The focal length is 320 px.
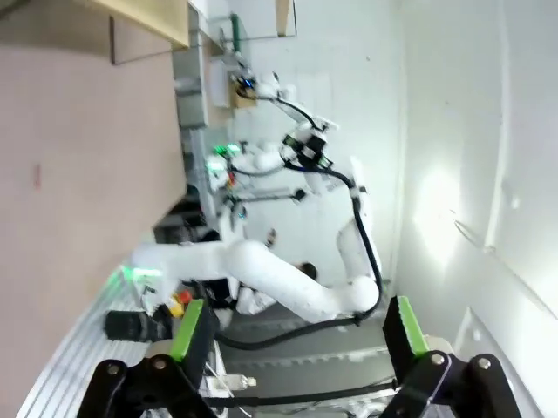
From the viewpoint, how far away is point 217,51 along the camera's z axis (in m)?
1.871

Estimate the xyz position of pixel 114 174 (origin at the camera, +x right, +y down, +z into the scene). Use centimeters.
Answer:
(-30.9, -7.4, 53.8)

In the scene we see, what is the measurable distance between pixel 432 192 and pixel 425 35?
5.063ft

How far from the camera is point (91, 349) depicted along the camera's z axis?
57.8 cm

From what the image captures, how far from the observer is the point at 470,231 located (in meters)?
2.209

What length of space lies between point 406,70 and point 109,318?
3.470 metres

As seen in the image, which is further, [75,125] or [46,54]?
[75,125]

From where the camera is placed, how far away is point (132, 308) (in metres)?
0.799

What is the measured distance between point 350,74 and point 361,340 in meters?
2.812

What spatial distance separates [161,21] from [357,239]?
807mm

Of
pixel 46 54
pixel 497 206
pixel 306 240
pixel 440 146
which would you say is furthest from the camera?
pixel 306 240

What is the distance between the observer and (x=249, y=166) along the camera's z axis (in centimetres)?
196.4

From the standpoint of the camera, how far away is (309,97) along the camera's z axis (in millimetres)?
3241

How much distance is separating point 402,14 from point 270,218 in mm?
2802

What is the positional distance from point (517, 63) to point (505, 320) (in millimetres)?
1730

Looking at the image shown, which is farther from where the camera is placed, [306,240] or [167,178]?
[306,240]

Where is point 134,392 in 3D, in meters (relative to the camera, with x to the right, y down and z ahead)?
(-0.047, 0.058, 0.084)

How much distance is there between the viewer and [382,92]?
3194 millimetres

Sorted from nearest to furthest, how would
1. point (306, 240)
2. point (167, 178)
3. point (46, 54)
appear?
point (46, 54), point (167, 178), point (306, 240)

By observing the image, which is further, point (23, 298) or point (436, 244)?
point (436, 244)

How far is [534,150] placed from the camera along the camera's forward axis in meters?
1.412

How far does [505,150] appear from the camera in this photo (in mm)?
1702

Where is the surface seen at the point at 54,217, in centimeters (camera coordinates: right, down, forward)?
(-30.8, 0.5, 35.7)
